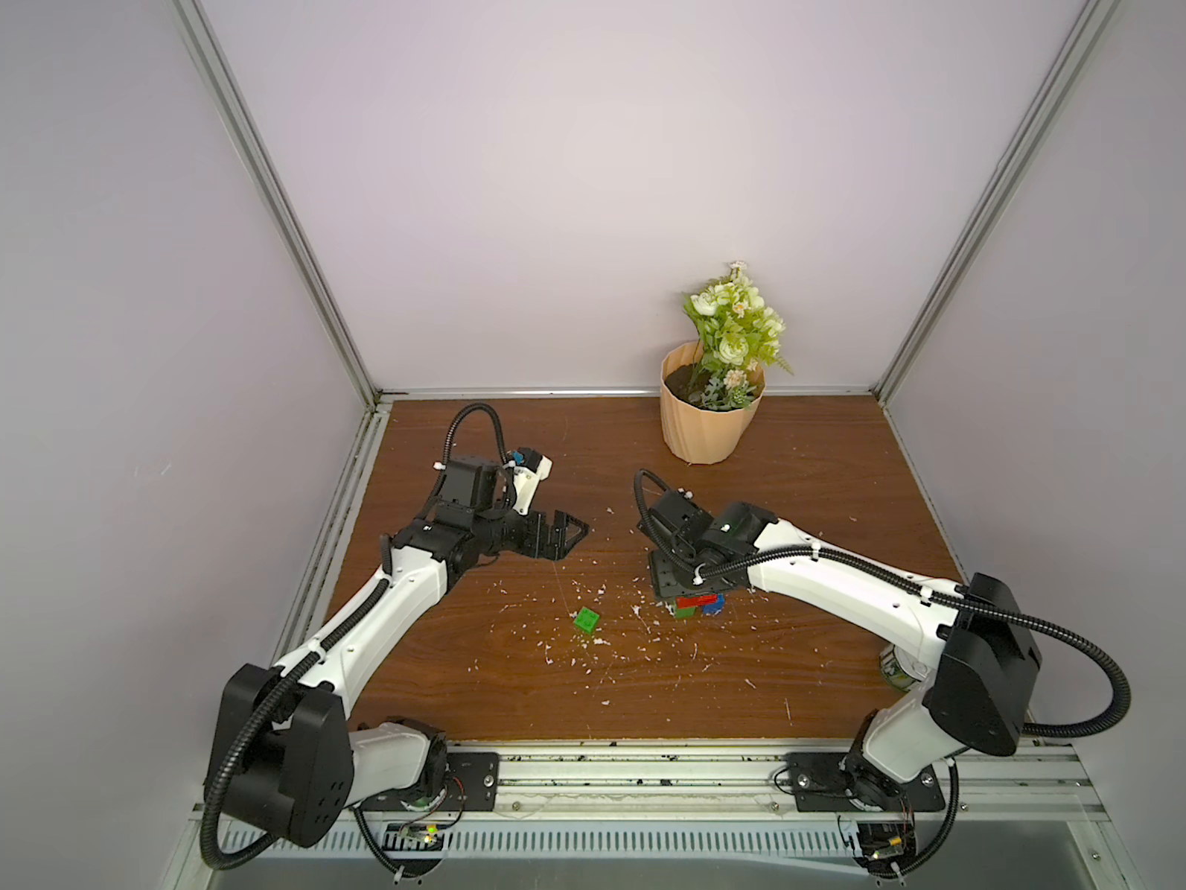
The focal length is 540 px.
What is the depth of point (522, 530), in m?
0.73
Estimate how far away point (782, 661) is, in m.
0.86
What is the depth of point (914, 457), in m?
1.17
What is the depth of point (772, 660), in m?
0.86
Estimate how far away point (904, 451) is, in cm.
119.1
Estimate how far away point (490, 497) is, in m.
0.69
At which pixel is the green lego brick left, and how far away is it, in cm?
(587, 620), 88.4 cm
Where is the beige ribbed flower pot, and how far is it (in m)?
(697, 436), 1.009 m
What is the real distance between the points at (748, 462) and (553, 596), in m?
0.49
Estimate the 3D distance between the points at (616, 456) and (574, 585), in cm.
29.7
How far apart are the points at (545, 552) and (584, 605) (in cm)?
21.6
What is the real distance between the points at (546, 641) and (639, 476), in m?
0.36
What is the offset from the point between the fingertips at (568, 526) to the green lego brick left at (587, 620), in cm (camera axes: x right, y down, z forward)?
2.8, 16.3, 5.8
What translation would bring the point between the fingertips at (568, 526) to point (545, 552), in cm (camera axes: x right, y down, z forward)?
-2.7, 2.2, -9.4
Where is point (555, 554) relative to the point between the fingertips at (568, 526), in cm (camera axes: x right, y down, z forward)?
-1.3, 2.2, -10.1
